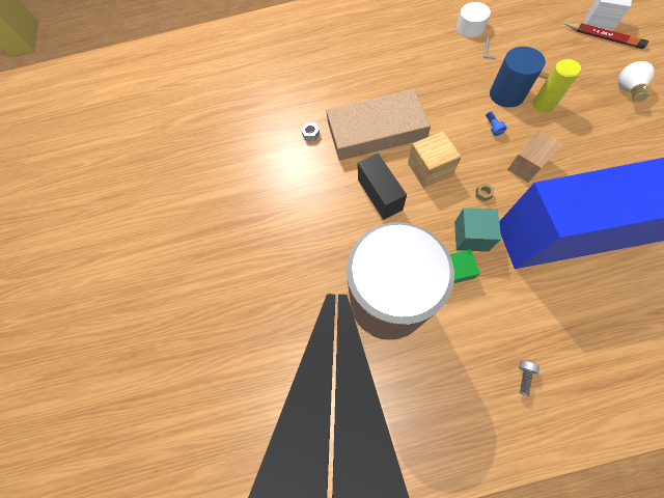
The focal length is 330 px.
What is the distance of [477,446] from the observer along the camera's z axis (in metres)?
0.280

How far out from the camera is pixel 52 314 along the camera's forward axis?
0.353m

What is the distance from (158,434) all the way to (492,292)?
34.1cm

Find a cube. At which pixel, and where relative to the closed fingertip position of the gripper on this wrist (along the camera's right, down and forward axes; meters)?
(477, 229), offset (0.137, -0.039, 0.180)

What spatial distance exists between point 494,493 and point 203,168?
1.428 feet

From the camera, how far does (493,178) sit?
37.0cm

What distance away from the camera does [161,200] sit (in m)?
0.394

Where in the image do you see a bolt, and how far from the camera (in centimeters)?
(527, 376), 28.7 centimeters

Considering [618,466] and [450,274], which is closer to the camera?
[450,274]

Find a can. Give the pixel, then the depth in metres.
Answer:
[397, 279], 0.225 metres

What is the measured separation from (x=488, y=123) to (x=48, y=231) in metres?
0.537

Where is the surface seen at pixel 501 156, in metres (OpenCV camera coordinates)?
(0.194, -0.106, 0.380)

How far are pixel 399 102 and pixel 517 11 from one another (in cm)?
24.7

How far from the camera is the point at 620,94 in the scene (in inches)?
15.65

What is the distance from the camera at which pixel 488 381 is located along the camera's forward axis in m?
0.298

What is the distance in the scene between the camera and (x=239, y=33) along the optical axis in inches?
19.25

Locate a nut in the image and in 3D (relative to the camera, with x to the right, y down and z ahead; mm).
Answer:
(487, 190), at (169, -64, 363)

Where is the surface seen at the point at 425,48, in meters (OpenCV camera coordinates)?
(0.127, -0.272, 0.449)

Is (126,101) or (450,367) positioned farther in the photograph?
(126,101)

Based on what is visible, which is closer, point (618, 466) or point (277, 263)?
point (277, 263)

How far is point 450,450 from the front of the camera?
0.281m

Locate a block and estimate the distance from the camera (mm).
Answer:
(464, 266), 318 mm
